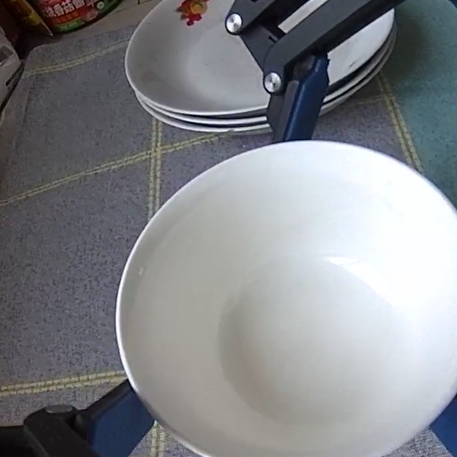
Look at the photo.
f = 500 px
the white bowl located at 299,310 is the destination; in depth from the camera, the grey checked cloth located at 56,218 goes closer
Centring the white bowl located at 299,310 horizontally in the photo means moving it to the left.
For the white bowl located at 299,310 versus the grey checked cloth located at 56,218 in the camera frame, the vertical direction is down.
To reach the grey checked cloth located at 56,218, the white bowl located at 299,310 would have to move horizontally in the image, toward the left.
